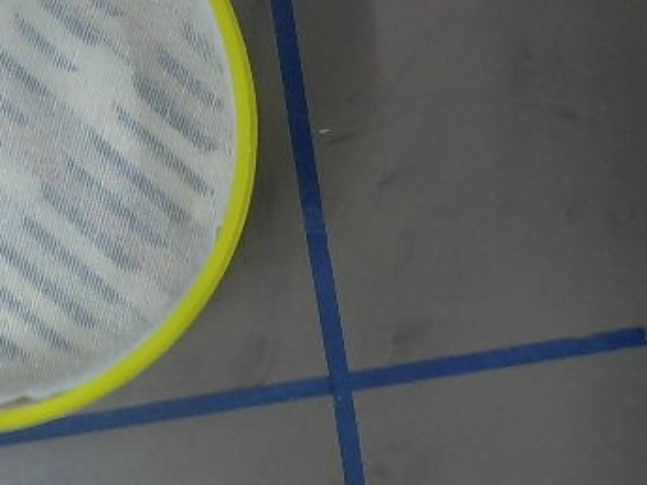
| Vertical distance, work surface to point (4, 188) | 0.090 m |
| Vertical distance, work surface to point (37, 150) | 0.090 m |
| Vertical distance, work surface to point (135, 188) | 0.089 m |
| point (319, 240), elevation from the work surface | 0.000 m |
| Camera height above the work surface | 0.430 m |
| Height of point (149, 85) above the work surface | 0.089 m |
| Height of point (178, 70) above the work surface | 0.090 m |
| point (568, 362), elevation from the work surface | 0.000 m |
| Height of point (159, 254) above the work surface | 0.089 m |
